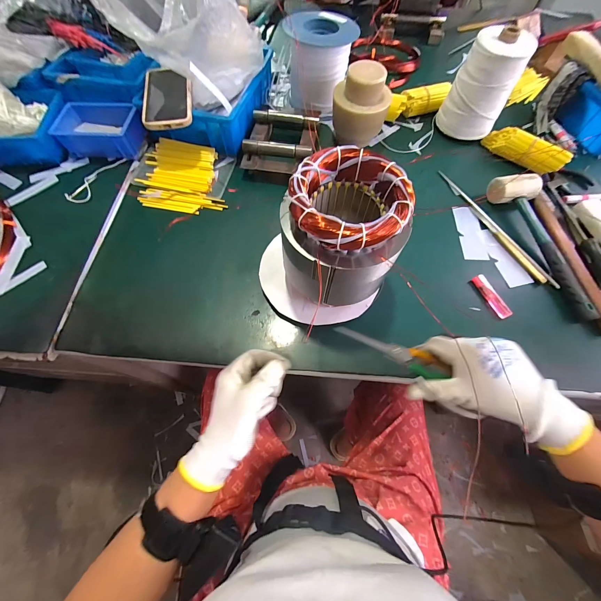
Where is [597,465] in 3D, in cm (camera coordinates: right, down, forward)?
(26.6, 14.8, 24.9)

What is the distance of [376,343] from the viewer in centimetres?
32.3

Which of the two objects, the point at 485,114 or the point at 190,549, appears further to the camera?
the point at 485,114

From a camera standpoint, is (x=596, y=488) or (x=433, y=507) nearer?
(x=596, y=488)

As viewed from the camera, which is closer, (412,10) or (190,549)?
(190,549)

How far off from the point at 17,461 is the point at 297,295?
4.621 ft

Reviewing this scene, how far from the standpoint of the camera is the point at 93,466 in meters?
1.076

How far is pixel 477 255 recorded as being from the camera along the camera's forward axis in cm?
49.2

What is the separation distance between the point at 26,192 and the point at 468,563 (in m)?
1.593

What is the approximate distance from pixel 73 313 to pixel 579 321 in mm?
795

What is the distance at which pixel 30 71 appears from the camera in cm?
54.3

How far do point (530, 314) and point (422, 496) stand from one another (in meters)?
0.379

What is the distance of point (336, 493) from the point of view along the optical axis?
1.365 ft

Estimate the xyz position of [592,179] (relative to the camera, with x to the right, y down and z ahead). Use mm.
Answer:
(604, -250, 573)

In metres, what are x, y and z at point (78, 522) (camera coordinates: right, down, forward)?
(-0.769, 0.771, 0.962)

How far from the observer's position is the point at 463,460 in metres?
1.034

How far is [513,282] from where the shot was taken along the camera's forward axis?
18.58 inches

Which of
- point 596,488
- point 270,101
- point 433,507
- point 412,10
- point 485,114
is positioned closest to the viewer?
point 596,488

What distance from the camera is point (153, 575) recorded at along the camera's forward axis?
0.273 metres

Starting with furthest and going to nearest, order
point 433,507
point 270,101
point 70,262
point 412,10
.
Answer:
point 412,10 > point 270,101 > point 433,507 > point 70,262

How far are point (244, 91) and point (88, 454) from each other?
1360mm

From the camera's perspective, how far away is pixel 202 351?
1.373 ft

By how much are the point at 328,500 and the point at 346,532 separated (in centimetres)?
5.6
